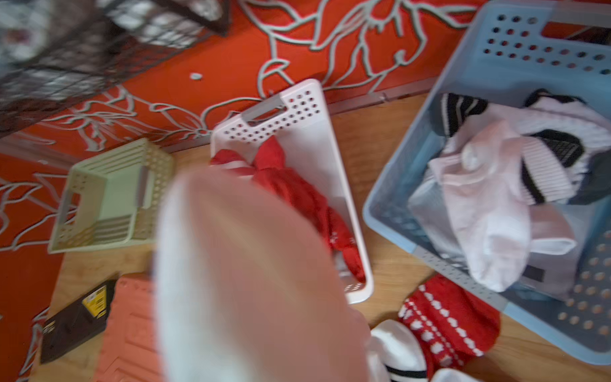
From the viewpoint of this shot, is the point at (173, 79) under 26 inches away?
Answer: Yes
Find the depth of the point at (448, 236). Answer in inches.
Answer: About 10.5 inches.
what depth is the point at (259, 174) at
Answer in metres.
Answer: The depth is 0.266 metres.
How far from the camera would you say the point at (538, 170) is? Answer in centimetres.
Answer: Roughly 23.7 centimetres.
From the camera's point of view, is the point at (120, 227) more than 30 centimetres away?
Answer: Yes
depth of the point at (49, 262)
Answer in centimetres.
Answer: Roughly 63.6 centimetres.
